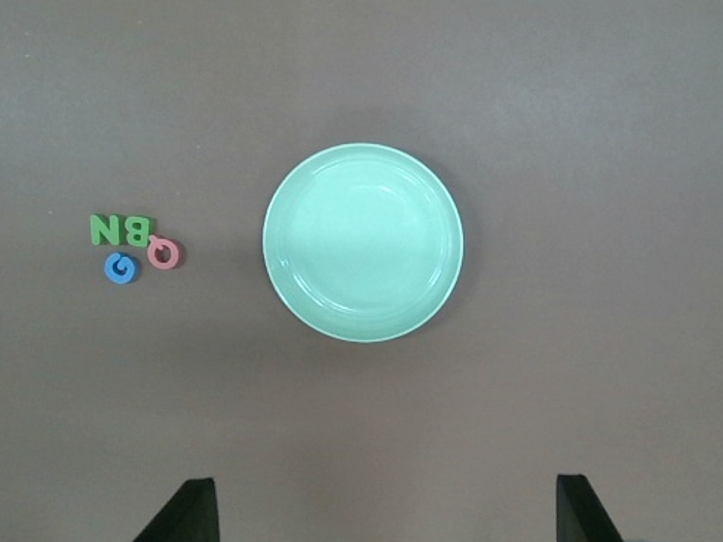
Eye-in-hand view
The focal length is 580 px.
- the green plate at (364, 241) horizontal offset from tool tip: left 47 mm
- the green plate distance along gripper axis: 434 mm
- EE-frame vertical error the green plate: up 47 mm
